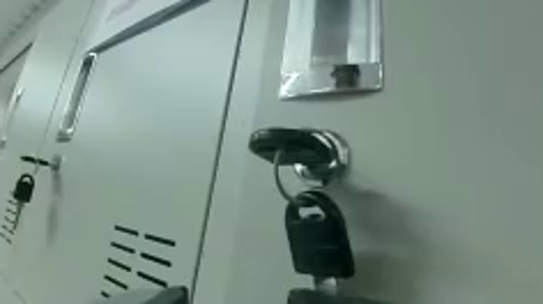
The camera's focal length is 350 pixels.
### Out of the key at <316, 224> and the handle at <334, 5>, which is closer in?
The key

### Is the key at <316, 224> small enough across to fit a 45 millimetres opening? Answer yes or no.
Yes

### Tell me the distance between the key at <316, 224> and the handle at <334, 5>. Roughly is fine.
~10 centimetres

